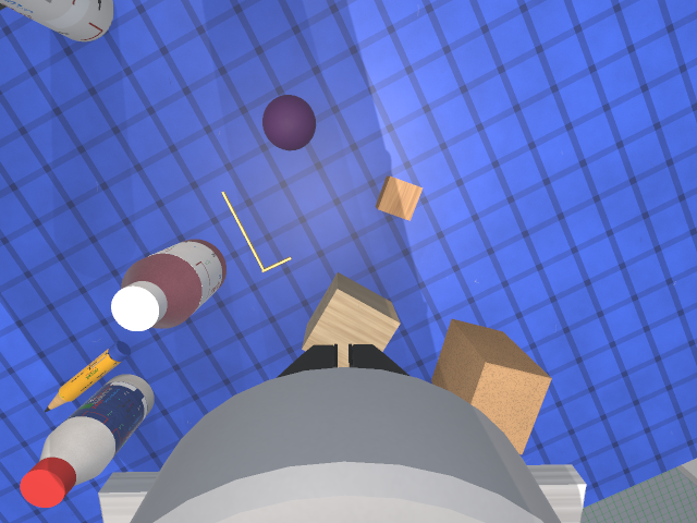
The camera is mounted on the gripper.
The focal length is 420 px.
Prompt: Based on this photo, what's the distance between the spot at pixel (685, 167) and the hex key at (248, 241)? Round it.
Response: The distance of the spot at pixel (685, 167) from the hex key at (248, 241) is about 39 centimeters.

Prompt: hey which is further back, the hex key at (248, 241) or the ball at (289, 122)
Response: Checking the hex key at (248, 241) against the ball at (289, 122), the farther from the camera turns out to be the hex key.

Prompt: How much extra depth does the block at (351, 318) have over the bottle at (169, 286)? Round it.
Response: The block at (351, 318) is farther from the camera than the bottle at (169, 286) by 5 centimeters.

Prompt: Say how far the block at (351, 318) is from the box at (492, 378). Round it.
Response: The box at (492, 378) lies at a distance from the block at (351, 318) of about 11 centimeters.

